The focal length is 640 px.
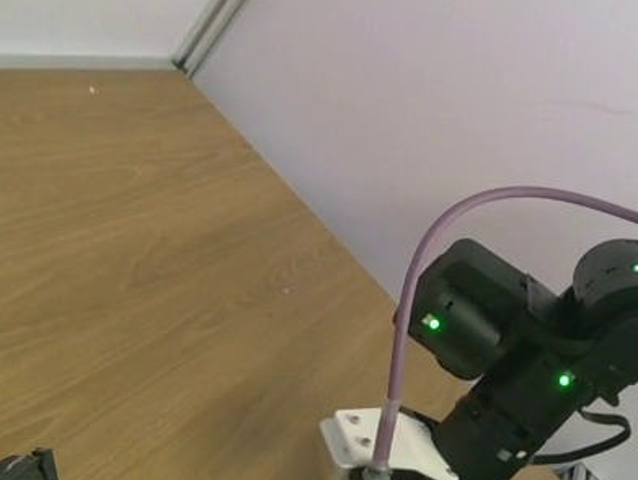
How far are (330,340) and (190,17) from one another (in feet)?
1.47

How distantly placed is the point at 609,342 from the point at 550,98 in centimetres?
42.4

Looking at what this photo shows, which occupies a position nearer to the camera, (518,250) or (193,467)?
(193,467)

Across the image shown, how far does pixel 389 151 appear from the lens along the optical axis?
30.67 inches

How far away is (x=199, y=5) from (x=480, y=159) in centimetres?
39.2

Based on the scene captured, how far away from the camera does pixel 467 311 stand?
37.1 cm

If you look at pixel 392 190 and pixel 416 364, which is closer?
pixel 416 364

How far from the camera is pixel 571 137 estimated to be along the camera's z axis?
690mm

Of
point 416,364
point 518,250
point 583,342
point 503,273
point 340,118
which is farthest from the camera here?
point 340,118

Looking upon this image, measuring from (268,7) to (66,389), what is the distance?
56.0 centimetres

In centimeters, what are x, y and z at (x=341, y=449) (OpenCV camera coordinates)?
(1.4, 12.5, 37.7)

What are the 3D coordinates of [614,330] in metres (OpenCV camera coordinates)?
(0.157, 0.048, 0.331)

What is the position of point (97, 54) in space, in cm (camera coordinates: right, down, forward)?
(-24.4, -20.4, 72.3)

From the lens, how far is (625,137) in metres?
0.67

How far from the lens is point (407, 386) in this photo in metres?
0.65

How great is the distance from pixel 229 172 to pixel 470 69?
294 millimetres

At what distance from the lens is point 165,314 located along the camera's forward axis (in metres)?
0.50

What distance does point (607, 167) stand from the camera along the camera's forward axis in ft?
2.24

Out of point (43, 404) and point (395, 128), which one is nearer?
point (43, 404)

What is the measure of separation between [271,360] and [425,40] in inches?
16.19

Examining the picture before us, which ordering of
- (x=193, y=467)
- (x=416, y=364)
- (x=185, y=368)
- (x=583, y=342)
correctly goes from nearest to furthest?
(x=583, y=342) → (x=193, y=467) → (x=185, y=368) → (x=416, y=364)

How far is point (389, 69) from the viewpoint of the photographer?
2.483 feet

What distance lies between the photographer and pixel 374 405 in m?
0.59
